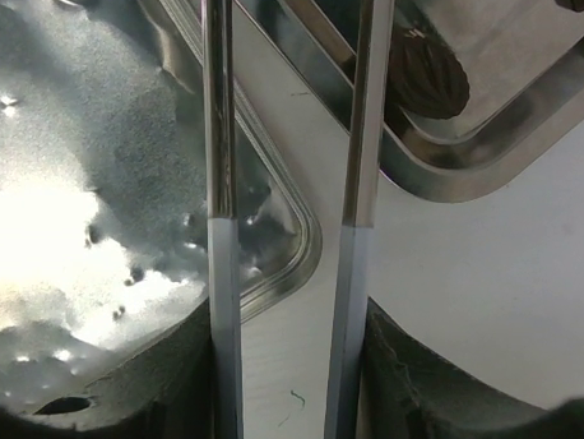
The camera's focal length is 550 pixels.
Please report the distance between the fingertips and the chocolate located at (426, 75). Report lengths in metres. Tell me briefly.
From the end effector fingertips to the chocolate located at (426, 75) it is 0.087 metres.
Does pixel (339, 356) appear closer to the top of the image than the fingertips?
No.
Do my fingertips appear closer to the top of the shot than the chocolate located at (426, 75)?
No.
